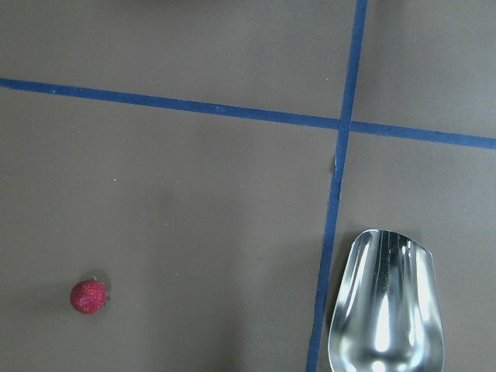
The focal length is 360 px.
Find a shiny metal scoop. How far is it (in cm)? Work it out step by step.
Location: (385, 301)
Opposite edges: (336, 300), (438, 300)
Size in pixels = 438 − 336 = 102 px
Real size ≈ 9.2 cm
Distance from the camera = focal length × real size / size in pixels = 360 × 9.2 / 102 = 32.5 cm
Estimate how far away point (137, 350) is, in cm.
35.0
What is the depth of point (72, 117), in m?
0.352
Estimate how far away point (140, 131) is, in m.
0.350
